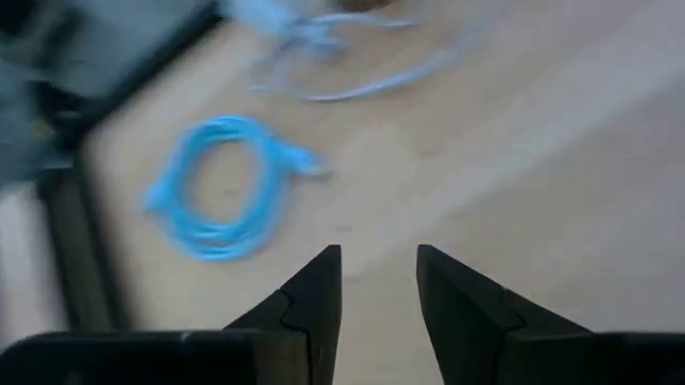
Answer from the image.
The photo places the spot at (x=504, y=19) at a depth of 0.27 m.
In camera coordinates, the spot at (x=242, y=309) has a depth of 0.30 m.
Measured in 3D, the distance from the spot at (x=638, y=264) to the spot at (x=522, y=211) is 0.07 m.
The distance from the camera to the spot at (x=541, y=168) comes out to 0.24 m.
